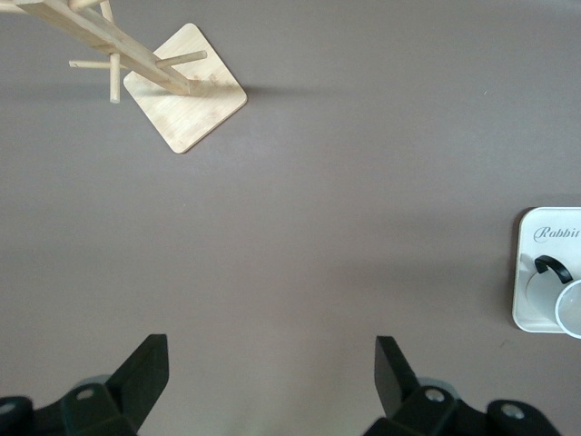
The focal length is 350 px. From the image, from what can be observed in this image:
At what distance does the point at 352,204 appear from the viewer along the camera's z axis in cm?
61.5

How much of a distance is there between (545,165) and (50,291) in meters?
0.93

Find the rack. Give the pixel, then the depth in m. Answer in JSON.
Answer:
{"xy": [186, 91], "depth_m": 0.585}

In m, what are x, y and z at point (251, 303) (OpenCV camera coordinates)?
(-0.079, 0.152, 0.652)

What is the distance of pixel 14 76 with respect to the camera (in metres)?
0.63

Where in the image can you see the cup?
[571,308]

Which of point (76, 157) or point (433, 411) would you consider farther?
point (76, 157)

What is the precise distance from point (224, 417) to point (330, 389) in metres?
0.22

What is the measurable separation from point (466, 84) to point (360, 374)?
54.2cm

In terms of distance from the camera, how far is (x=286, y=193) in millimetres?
620

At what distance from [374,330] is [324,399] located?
0.550ft

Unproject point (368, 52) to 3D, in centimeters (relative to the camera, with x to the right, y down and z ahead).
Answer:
(12.4, -28.1, 58.0)

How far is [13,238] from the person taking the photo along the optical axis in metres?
0.67

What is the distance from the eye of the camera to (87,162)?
637 millimetres

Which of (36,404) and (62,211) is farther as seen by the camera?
(36,404)

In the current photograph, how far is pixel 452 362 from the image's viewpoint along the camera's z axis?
0.64 meters

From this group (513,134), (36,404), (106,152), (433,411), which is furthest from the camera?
(36,404)

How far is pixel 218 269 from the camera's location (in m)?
0.65

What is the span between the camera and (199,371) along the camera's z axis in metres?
0.68
